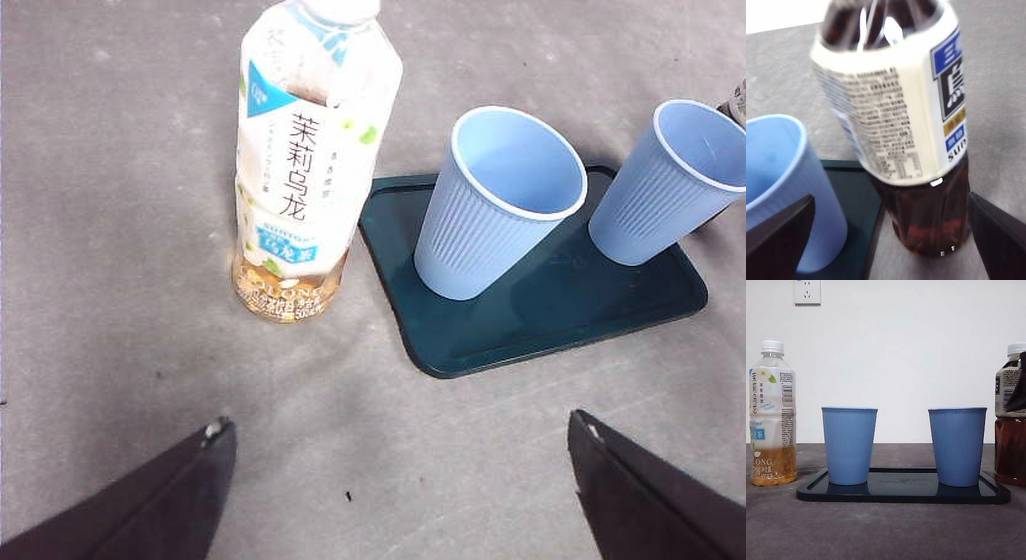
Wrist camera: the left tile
To point right at the pale bottle near (x=306, y=158), the image-frame shift for the gripper is up.
To center on the pale bottle near (x=306, y=158), the arm must translate left.
The approach depth from the fingertips to the pale bottle near (x=306, y=158) is about thirteen centimetres.
